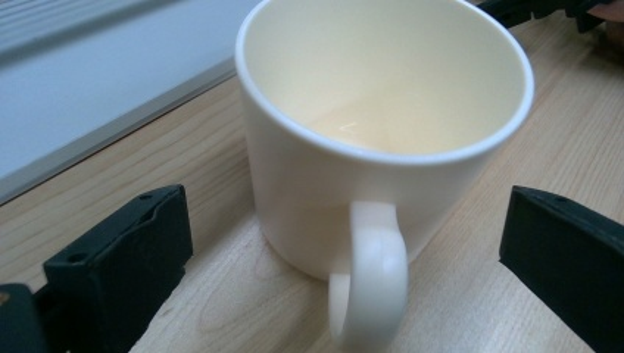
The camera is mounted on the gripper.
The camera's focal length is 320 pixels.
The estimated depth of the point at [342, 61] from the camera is five inches.
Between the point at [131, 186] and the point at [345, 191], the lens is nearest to the point at [345, 191].
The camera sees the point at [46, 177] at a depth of six inches.
